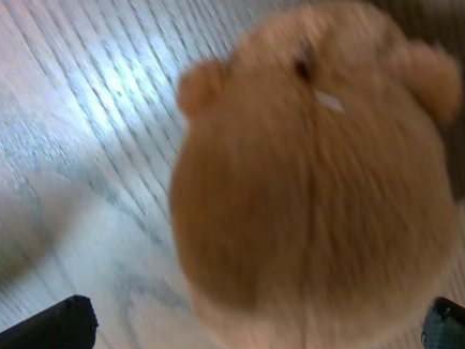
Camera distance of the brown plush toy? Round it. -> The brown plush toy sits about 7 cm away.
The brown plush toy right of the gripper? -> Yes.
